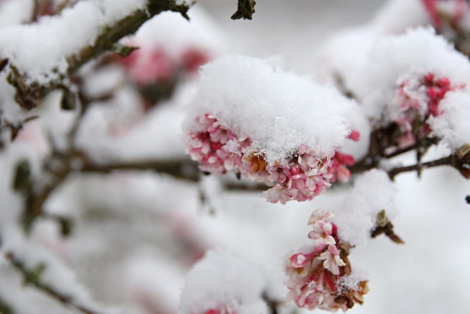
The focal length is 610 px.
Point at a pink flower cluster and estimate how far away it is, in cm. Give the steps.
Position in the image: (258, 169)
Edge pixels: (189, 143), (348, 180)
Size in the image = √((348 - 189)² + (180 - 143)²) = 163 px
Actual size ≈ 4.9 cm
Depth = focal length · actual size / size in the image = 610 · 4.9 / 163 = 18.3 cm
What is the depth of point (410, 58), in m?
0.236
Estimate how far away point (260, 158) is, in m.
0.182
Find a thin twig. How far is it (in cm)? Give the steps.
Position in the image: (420, 166)
Edge pixels: (387, 173), (451, 159)
Size in the image = √((451 - 387)² + (173 - 159)²) = 66 px
Actual size ≈ 2.4 cm
Depth = focal length · actual size / size in the image = 610 · 2.4 / 66 = 22.2 cm
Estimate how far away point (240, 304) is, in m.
0.222
